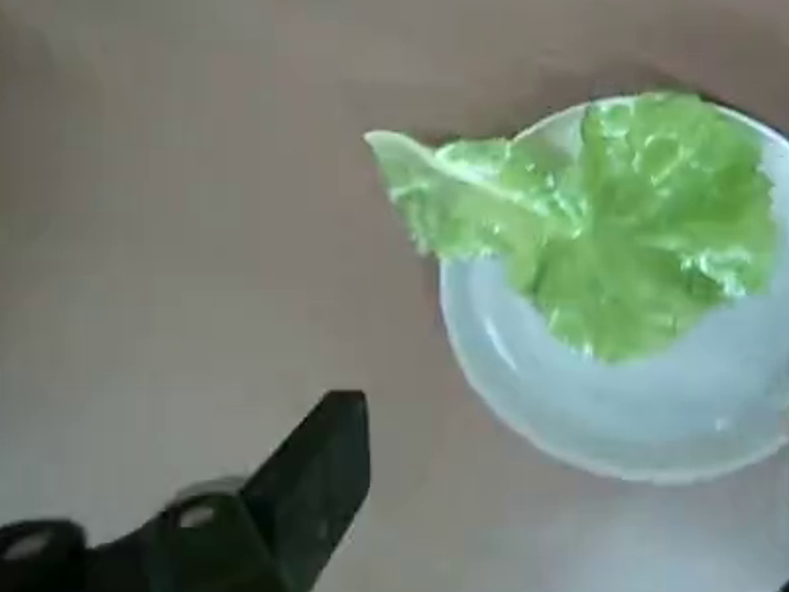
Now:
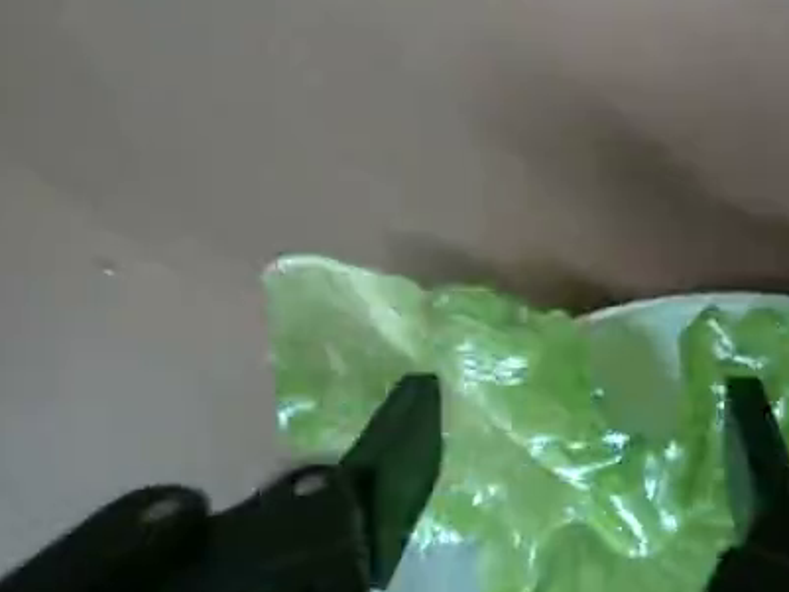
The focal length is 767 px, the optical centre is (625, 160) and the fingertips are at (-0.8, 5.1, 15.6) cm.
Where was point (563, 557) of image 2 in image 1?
[549, 262]
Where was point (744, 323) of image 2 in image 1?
[610, 114]
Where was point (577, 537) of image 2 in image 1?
[554, 249]
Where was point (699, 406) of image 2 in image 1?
[597, 166]
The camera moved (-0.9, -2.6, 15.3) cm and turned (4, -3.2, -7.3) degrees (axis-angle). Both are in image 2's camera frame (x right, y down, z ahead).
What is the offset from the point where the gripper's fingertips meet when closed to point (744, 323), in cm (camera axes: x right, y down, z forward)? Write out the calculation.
In image 1: (610, 114)
Lens distortion: small
Without the rotation = (610, 114) rotated by (-4, 3.2, 7.3) degrees = (655, 169)
Parallax in y = 169 - 323 = -154 px
Pixels from centre = 169 - 160 = 9 px
Depth = (focal length × move down - pixels from centre × move ahead) / parallax = (767 × (-2.6) - 9 × 15.3) / (-154) = (-1994.2 - 137.7) / (-154) = -2131.9 / (-154) = 13.8 cm
Right of the camera = (x - centre x) × depth / focal length = (744 - 625) × 13.8 / 767 = 2.1 cm
Down from the camera = (y - centre y) × depth / focal length = (323 - 160) × 13.8 / 767 = 2.9 cm
Offset = (right, down, depth) - fingertips = (2.1, 2.9, 13.8) - (-0.8, 5.1, 15.6) = (2.9, -2.2, -1.8) cm
Would the fingertips close on that exact spot? no
